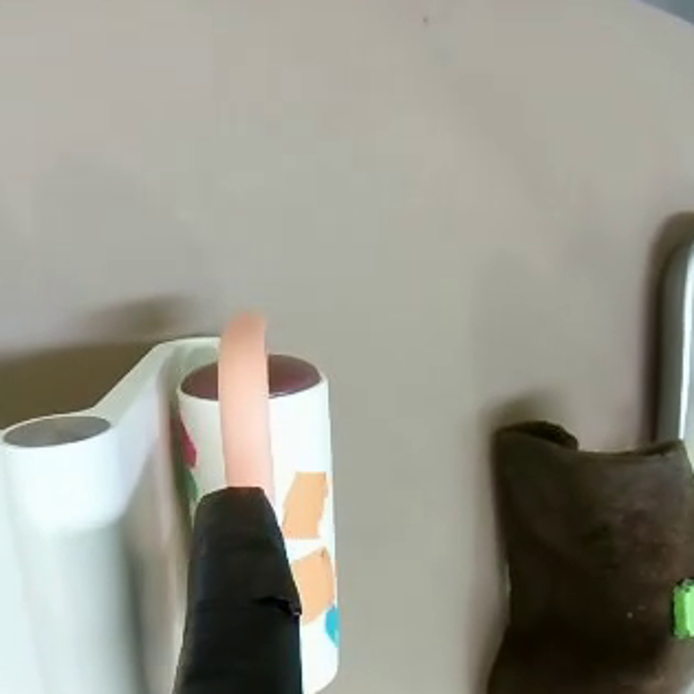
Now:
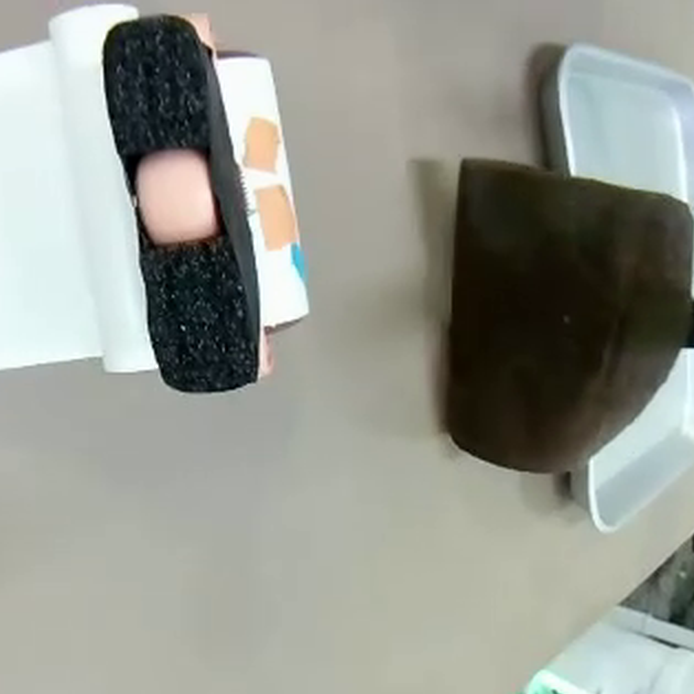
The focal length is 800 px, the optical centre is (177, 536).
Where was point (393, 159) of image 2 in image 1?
[479, 400]
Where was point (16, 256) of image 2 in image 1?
out of view
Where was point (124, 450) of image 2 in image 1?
out of view
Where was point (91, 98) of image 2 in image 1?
[55, 569]
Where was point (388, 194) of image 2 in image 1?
[467, 445]
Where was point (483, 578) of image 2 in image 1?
out of view
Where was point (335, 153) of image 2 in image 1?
[410, 406]
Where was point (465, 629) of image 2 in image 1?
out of view
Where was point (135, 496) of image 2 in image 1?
out of view
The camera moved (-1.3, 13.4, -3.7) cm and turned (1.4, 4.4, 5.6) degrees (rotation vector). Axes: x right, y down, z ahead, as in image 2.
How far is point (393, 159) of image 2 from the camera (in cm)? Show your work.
Same point in image 1: (479, 400)
Lens distortion: too large to triangulate
Depth by eye ≈ 37.6 cm
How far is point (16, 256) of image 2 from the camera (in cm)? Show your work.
Same point in image 1: out of view, so can't triangulate
Depth by eye ≈ 23.3 cm
